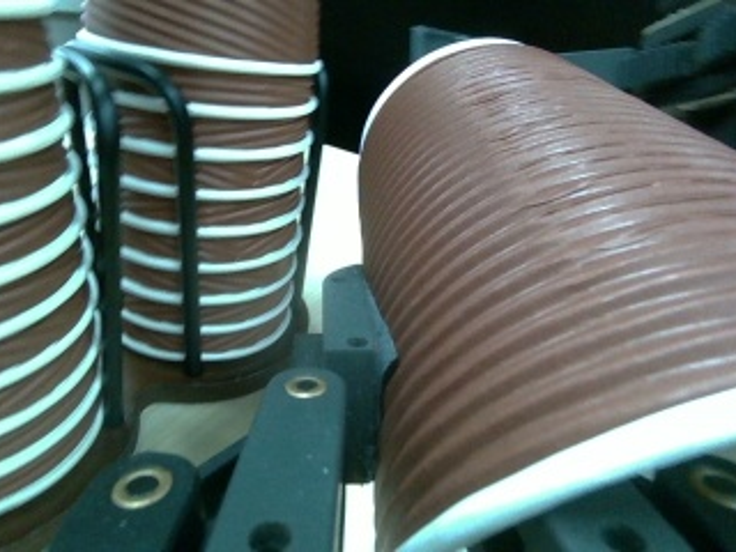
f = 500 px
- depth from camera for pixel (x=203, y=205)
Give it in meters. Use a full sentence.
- In camera coordinates, pixel (x=203, y=205) has a depth of 0.169 m.
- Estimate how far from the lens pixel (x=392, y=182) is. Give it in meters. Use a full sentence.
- From the lens, pixel (x=392, y=182) is about 0.113 m away.
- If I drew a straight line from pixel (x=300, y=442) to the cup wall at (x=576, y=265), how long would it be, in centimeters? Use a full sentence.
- Measured in 3D, the distance from pixel (x=300, y=442) to the cup wall at (x=576, y=265) is 4.3 cm.
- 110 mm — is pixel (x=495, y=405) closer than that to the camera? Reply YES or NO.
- YES
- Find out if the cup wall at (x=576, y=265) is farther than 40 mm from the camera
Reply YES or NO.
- YES
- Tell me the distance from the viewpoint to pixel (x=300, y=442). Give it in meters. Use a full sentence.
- From the viewpoint of this photo, pixel (x=300, y=442) is 0.061 m away.
